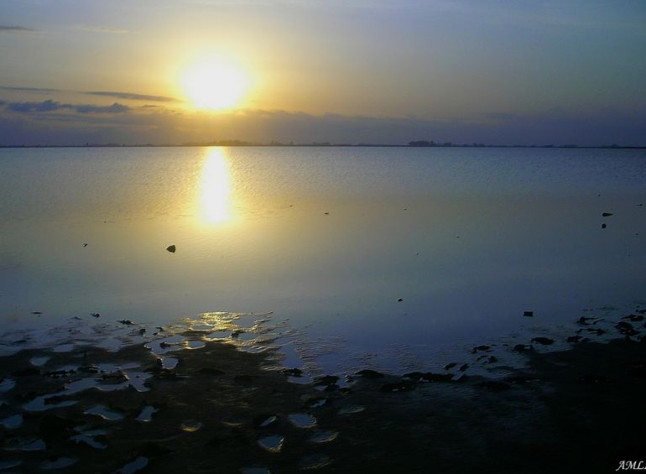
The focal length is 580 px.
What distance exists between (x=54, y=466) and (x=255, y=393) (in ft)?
11.1

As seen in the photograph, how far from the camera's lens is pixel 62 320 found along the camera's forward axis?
1434 cm

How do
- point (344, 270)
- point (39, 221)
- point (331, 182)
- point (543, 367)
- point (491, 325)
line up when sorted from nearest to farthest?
point (543, 367)
point (491, 325)
point (344, 270)
point (39, 221)
point (331, 182)

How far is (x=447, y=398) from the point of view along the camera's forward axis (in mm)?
10009

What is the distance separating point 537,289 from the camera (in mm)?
17493

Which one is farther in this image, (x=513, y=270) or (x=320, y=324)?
(x=513, y=270)

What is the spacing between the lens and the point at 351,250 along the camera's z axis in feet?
77.0

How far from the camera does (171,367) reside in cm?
1122

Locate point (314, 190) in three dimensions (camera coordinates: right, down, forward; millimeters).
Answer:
(-786, -4105, 51646)

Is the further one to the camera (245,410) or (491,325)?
(491,325)

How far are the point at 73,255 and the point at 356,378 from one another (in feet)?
50.6

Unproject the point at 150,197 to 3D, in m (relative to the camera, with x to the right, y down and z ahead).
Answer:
(-13.43, -3.07, 44.99)

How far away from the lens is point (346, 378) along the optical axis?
10880 millimetres

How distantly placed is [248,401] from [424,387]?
10.3ft

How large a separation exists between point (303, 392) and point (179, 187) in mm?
48432

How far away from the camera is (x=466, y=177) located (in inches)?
2704

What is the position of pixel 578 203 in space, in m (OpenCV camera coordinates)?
(17.55, -2.31, 40.28)

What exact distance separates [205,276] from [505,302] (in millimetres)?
9318

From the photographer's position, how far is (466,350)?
40.9 feet

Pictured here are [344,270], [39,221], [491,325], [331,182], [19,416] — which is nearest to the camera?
[19,416]

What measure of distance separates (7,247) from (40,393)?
51.7 ft

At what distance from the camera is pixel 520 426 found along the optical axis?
359 inches

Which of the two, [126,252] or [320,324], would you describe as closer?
[320,324]
